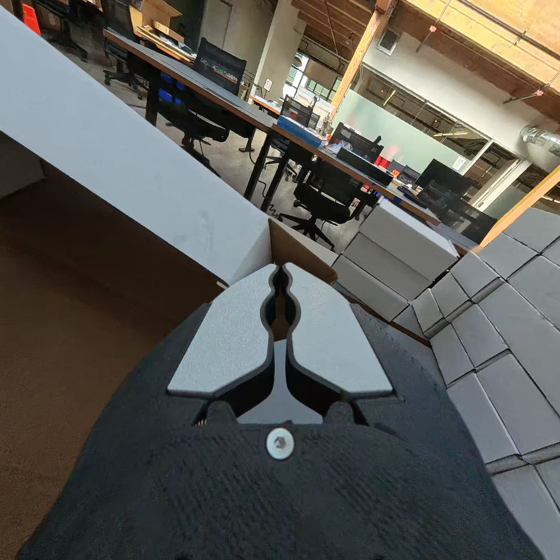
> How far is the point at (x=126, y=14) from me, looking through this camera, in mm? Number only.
2975
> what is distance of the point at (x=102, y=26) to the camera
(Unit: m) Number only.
3.817
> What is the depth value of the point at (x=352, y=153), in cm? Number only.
156.0
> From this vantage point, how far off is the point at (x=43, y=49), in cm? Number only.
9.9
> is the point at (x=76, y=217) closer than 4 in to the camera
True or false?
false
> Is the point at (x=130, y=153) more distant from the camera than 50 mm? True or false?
true
